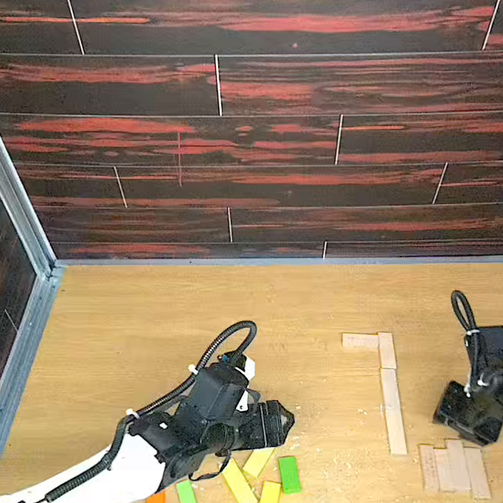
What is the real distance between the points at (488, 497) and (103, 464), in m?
0.656
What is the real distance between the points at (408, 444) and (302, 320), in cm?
33.9
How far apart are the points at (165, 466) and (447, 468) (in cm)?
54.9
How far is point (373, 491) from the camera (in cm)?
88.3
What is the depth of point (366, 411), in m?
0.973
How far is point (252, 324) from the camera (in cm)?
68.1
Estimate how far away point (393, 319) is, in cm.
111.1
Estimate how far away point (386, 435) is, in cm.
93.5
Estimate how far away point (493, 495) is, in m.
0.861
